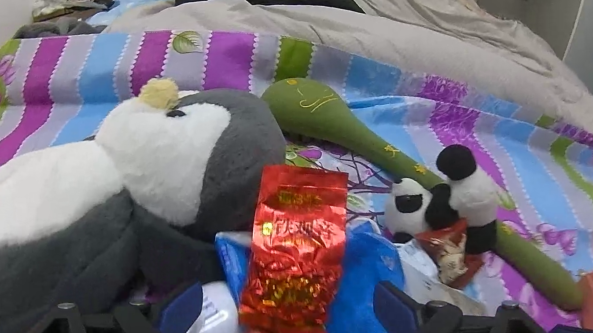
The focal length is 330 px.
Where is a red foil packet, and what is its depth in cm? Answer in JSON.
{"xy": [294, 250], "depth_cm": 17.2}
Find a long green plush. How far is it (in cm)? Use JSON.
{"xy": [333, 121], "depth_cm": 36.5}
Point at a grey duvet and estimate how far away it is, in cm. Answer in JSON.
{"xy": [421, 34], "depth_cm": 48.0}
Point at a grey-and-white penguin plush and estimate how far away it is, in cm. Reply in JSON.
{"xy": [113, 206], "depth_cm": 18.8}
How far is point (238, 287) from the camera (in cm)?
19.0
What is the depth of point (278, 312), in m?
0.177
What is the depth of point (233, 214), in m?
0.228
